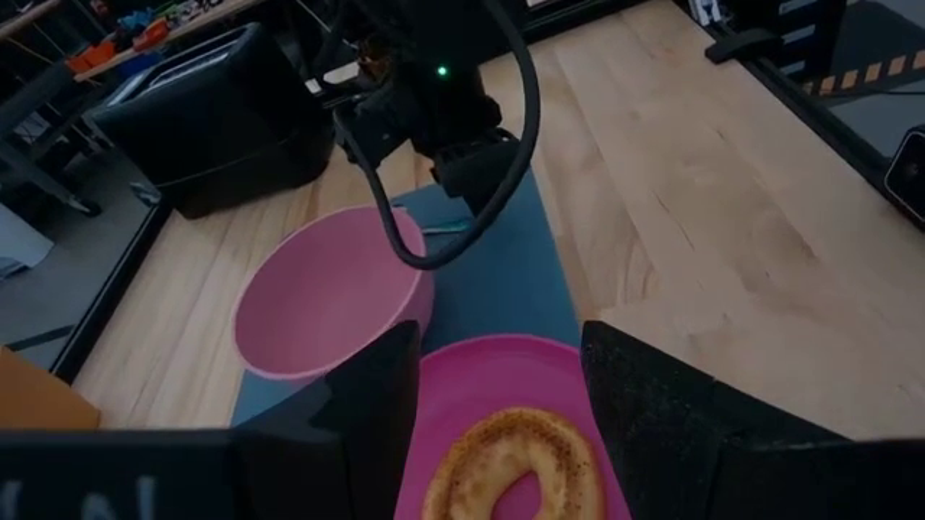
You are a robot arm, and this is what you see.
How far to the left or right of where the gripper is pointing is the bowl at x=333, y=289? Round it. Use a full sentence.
Measured sideways from the fingers, the position of the bowl at x=333, y=289 is 0.12 m to the left.
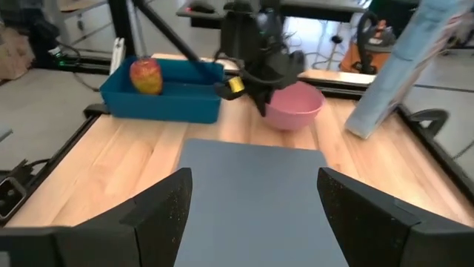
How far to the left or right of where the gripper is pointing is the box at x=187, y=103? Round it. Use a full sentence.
Measured sideways from the fingers, the position of the box at x=187, y=103 is 0.11 m to the left.
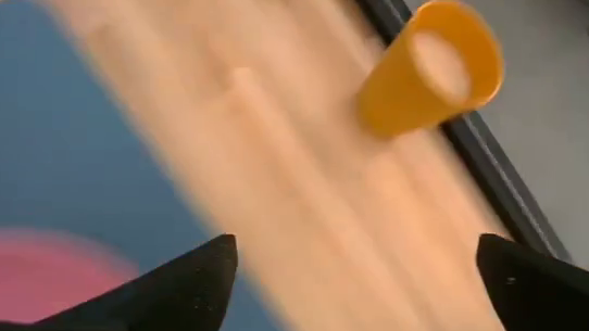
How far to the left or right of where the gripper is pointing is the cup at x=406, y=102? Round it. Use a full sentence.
Measured sideways from the fingers, the position of the cup at x=406, y=102 is 0.05 m to the right.
